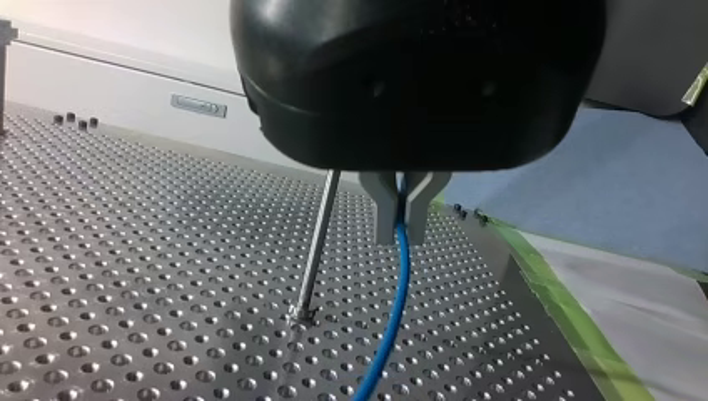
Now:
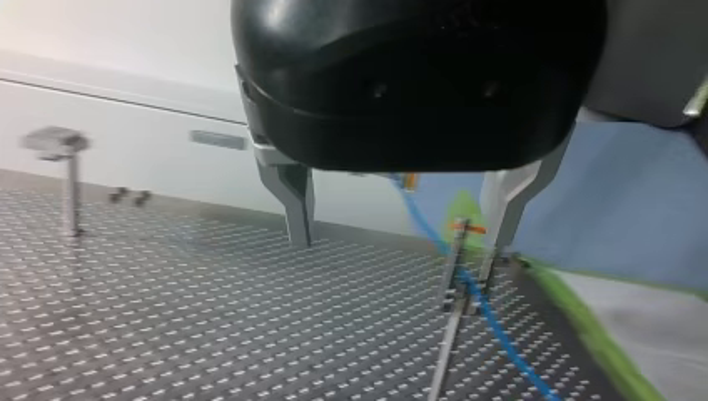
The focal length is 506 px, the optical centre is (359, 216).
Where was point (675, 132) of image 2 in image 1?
[668, 121]
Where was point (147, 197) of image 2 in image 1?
[95, 124]
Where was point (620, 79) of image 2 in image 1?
[614, 67]
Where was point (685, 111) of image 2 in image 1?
[683, 99]
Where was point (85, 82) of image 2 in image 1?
[72, 42]
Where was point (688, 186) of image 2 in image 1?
[678, 171]
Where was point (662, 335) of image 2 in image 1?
[620, 287]
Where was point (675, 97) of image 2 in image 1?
[670, 85]
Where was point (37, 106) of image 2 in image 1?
[22, 62]
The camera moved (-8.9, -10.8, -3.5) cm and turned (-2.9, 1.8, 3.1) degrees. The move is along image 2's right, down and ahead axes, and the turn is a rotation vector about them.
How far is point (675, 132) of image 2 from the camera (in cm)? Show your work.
In image 1: (668, 121)
Lens distortion: small
With the camera's turn undone = (668, 121) rotated by (2.9, -1.8, -3.1) degrees = (644, 80)
Shift in y = 80 - 132 = -52 px
Pixels from centre = 80 - 216 = -136 px
Depth = (focal length * move down - pixels from centre * move ahead) / shift = (506 * (-10.8) - (-136) * (-3.5)) / (-52) = (-5464.8 - 476) / (-52) = -5940.8 / (-52) = 114.2 cm
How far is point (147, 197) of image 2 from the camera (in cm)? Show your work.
In image 1: (95, 124)
Lens distortion: small
With the camera's turn undone = (95, 124) rotated by (2.9, -1.8, -3.1) degrees = (66, 111)
Shift in y = 111 - 197 = -86 px
Pixels from centre = 111 - 216 = -105 px
Depth = (focal length * move down - pixels from centre * move ahead) / shift = (506 * (-10.8) - (-105) * (-3.5)) / (-86) = (-5464.8 - 367.5) / (-86) = -5832.3 / (-86) = 67.8 cm
